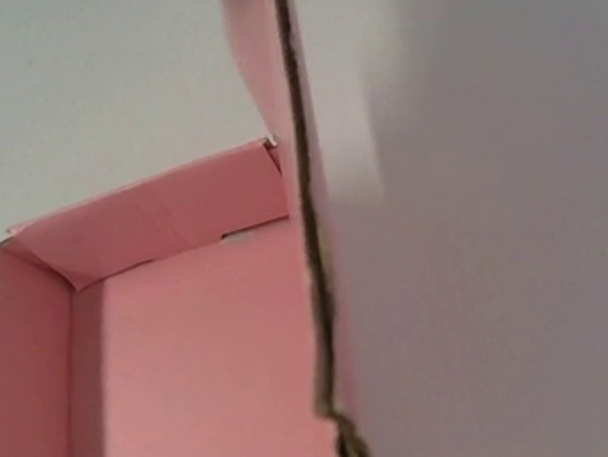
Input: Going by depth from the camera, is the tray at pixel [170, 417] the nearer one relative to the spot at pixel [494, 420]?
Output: Nope
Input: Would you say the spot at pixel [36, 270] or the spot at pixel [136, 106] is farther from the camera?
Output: The spot at pixel [136, 106]
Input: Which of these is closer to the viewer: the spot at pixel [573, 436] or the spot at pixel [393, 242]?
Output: The spot at pixel [573, 436]
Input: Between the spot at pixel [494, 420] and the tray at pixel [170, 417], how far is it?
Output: 11.1 cm
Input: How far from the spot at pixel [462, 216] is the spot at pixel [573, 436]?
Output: 8.5 cm
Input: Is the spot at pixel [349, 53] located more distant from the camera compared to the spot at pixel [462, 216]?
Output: Yep
